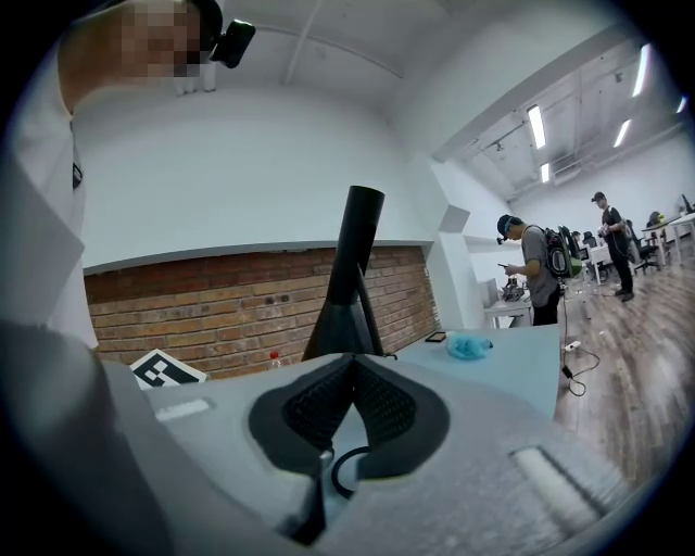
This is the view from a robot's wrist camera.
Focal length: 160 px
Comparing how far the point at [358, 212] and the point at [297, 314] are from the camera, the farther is the point at [297, 314].
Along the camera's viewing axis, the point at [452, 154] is 110.2cm out.
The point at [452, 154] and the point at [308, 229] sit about 141.8cm from each other.
